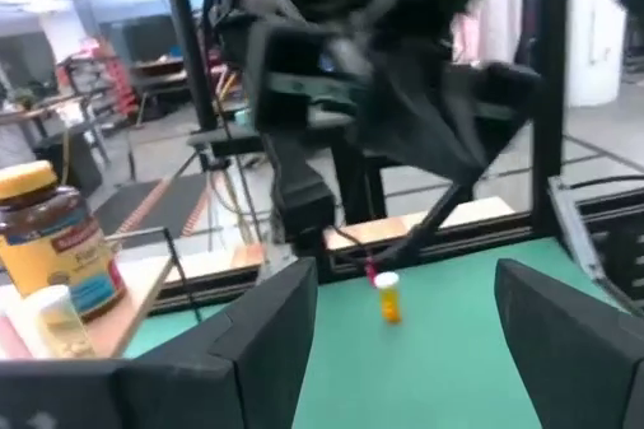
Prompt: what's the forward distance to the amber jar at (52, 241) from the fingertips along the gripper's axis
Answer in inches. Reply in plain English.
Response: Depth-wise, along the approach, the amber jar at (52, 241) lies in front of the fingers by 7.8 in.

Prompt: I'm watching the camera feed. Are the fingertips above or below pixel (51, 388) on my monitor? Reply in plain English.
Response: The fingertips appear above pixel (51, 388) in the 2D image.

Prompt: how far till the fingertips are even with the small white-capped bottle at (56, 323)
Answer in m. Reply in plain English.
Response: The forward distance from the fingertips along the tool axis to the small white-capped bottle at (56, 323) is 0.146 m.

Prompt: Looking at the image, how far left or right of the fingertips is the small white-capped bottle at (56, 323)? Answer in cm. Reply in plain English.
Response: To line the gripper up with the small white-capped bottle at (56, 323), it needs to move 23.4 cm left.

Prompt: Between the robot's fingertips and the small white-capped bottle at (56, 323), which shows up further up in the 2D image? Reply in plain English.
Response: The robot's fingertips are further up in the 2D image.

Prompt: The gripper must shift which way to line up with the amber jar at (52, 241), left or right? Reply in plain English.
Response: Relative to the end effector, the amber jar at (52, 241) falls on the left.

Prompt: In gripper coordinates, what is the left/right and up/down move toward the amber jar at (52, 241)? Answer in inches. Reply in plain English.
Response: In the end effector's frame, pointing the fingers straight at the amber jar at (52, 241) calls for a shift of 10.4 in left and 3.3 in down.

